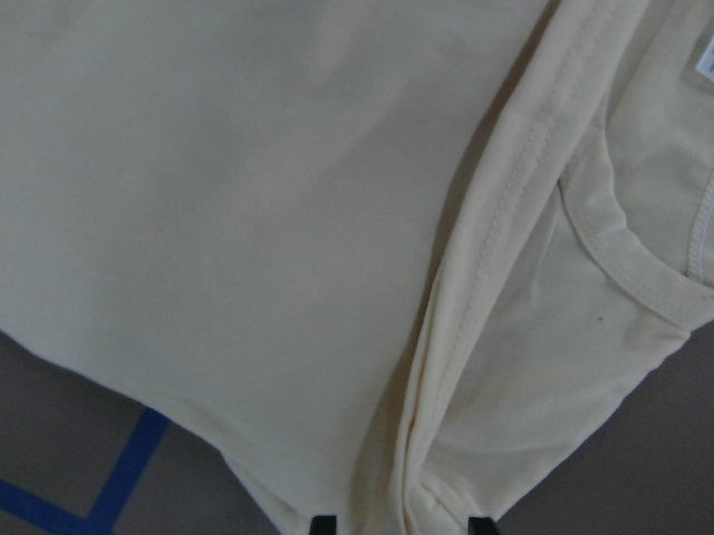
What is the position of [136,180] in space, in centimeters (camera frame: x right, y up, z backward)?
(-7.7, 3.0, -17.8)

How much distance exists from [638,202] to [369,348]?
0.115 meters

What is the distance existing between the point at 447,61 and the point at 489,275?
0.076m

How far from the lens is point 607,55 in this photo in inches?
7.25

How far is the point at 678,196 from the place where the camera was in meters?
0.196

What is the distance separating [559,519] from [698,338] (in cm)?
9.0

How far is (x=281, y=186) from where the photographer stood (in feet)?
0.582

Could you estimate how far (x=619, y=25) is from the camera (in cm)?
18.3

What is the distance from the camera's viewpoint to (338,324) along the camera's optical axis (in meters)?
0.177

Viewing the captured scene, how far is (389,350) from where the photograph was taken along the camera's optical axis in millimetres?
177

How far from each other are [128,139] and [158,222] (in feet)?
0.100

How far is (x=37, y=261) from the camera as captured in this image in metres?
0.178

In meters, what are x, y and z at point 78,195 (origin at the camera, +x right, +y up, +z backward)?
(-0.097, 0.024, -0.178)

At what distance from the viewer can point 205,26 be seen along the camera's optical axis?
0.583ft

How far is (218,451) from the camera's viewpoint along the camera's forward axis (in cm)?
19.2

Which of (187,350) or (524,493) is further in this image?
(524,493)

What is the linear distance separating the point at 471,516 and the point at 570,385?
0.200 ft

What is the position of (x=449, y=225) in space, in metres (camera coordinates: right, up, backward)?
(0.032, 0.014, -0.181)

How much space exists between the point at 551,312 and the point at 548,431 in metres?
0.045
